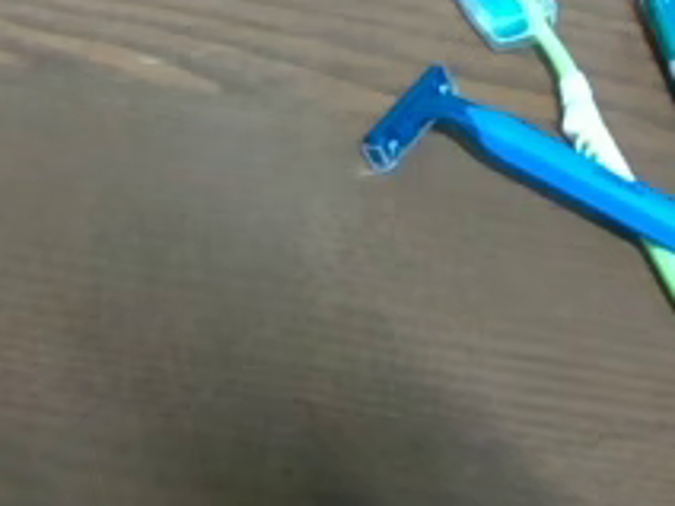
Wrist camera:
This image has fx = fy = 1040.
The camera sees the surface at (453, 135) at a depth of 0.313 m.
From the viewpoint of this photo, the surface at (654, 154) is 0.318 m away.
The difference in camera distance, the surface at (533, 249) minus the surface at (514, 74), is -0.044 m.
